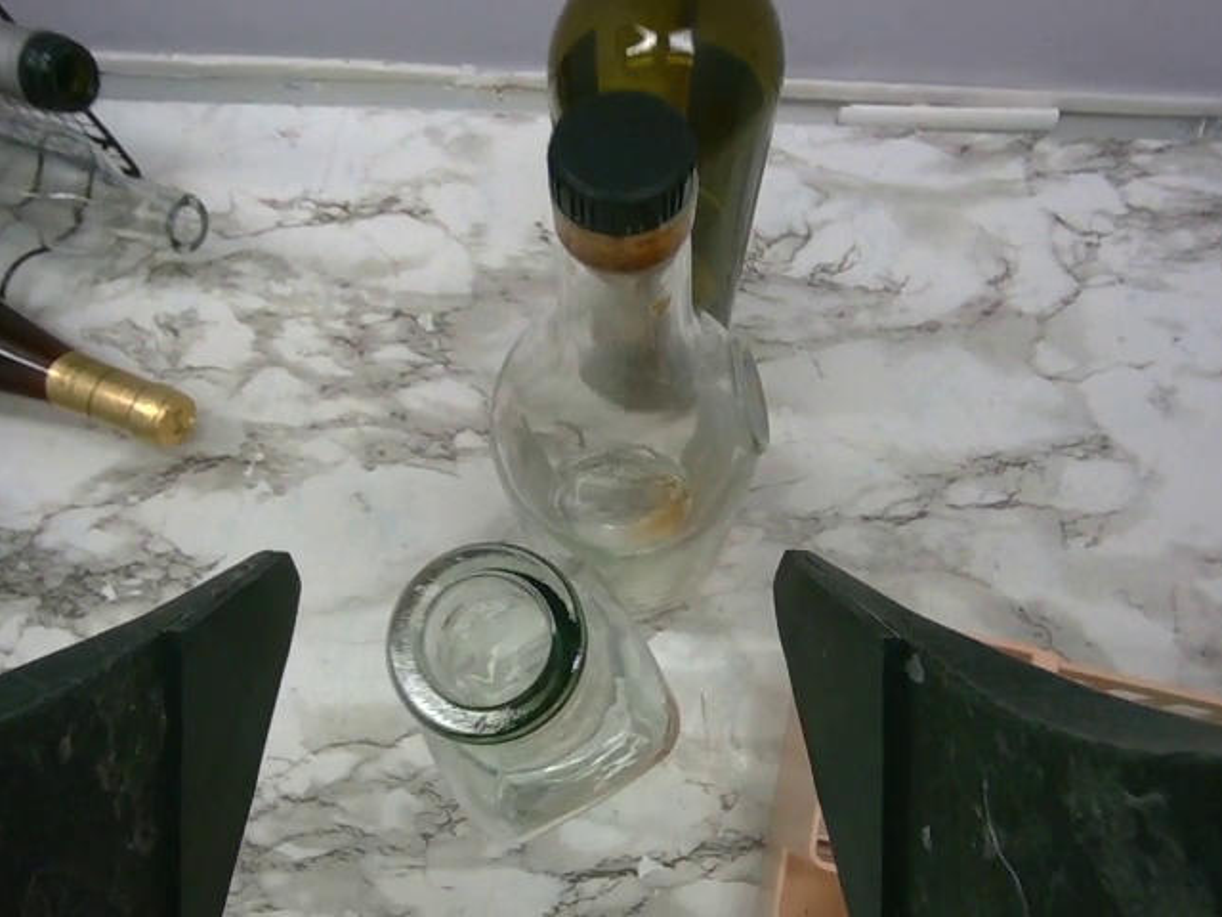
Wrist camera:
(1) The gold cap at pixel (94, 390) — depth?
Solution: About 38.4 centimetres.
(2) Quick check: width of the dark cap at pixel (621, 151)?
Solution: About 2.7 centimetres.
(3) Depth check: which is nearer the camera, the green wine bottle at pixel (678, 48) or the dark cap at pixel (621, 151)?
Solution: The dark cap.
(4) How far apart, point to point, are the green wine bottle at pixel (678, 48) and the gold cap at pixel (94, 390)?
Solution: About 30.7 centimetres.
